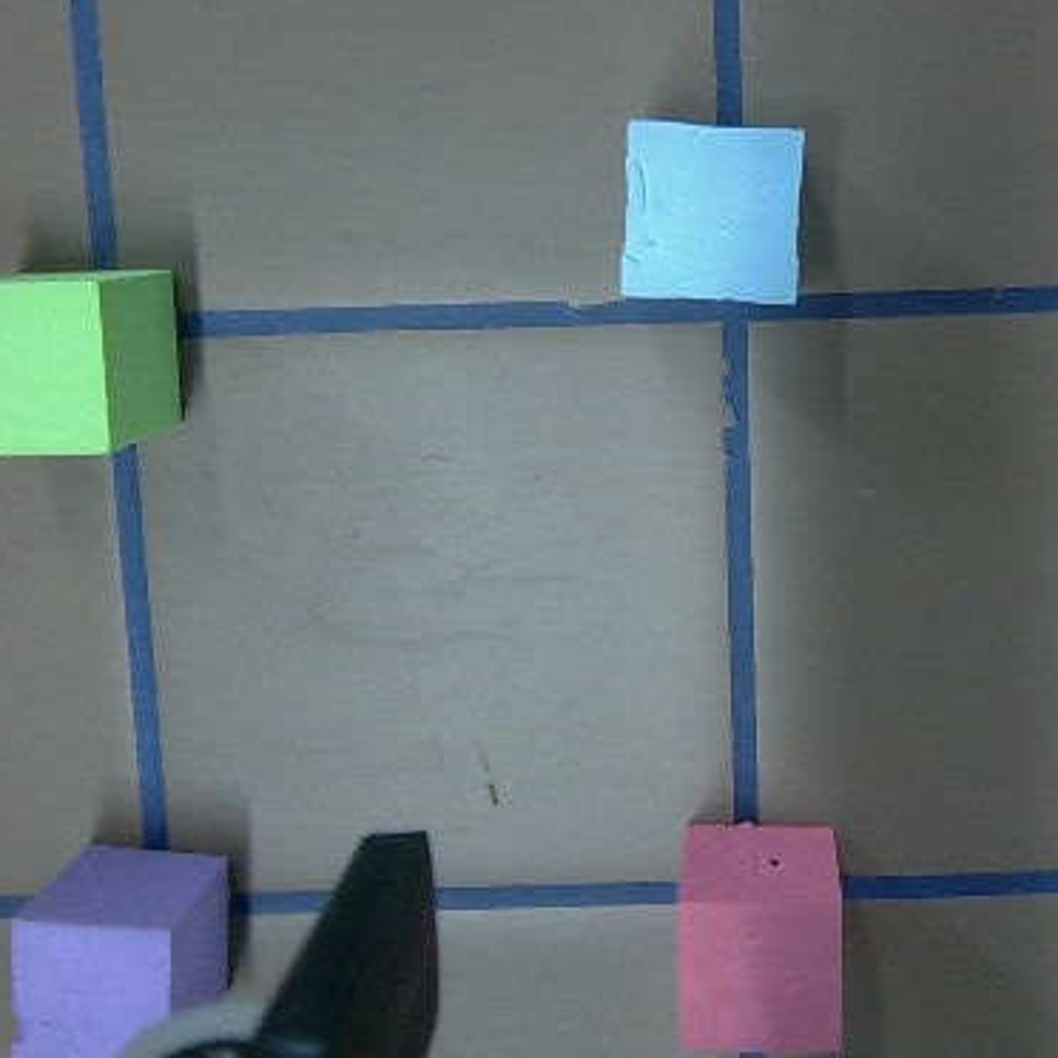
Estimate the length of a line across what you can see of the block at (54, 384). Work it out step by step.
True size ≈ 6.2 cm
Opposite edges: (47, 274), (59, 453)
Size in the image = √((59 − 47)² + (453 − 274)²) = 179 px
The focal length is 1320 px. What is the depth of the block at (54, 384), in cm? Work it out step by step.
Distance = focal length × true size / size in the image = 1320 × 6.2 / 179 = 45.7 cm
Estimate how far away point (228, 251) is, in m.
0.508
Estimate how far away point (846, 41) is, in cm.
49.7
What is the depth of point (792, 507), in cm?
52.0
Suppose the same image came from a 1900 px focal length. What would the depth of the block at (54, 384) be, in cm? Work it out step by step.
Distance = focal length × true size / size in the image = 1900 × 6.2 / 179 = 65.8 cm
